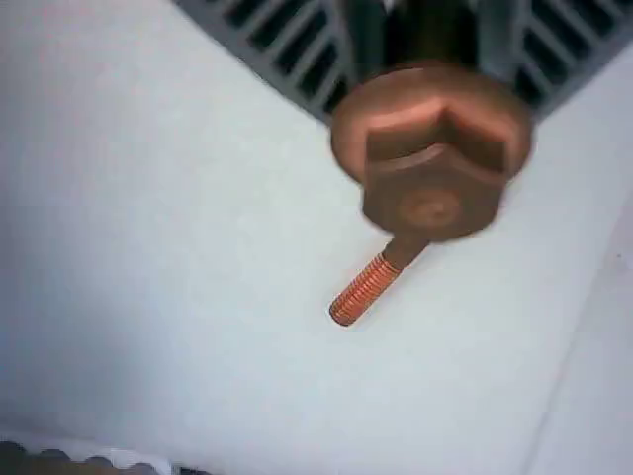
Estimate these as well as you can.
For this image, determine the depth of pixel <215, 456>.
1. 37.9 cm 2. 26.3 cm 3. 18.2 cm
2
